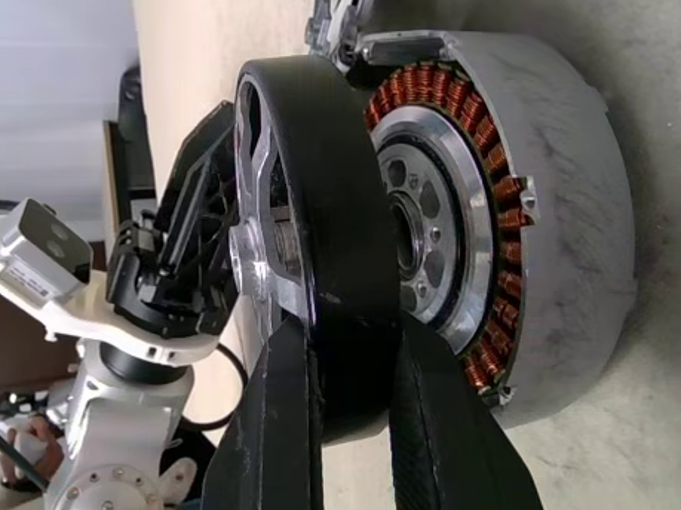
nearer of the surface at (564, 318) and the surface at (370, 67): The surface at (564, 318)
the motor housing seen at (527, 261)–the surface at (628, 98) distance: 3.6 centimetres
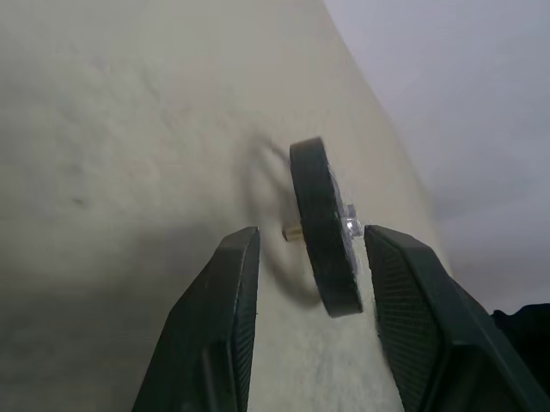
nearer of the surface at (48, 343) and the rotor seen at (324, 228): The surface at (48, 343)
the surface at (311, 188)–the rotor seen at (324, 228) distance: 1.7 centimetres
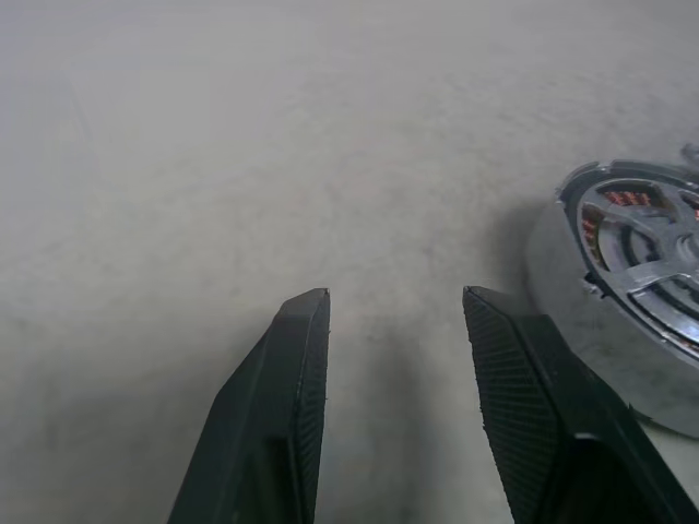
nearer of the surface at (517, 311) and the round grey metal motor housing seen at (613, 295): The surface at (517, 311)
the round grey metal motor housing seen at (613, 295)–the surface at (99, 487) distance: 13.3 centimetres
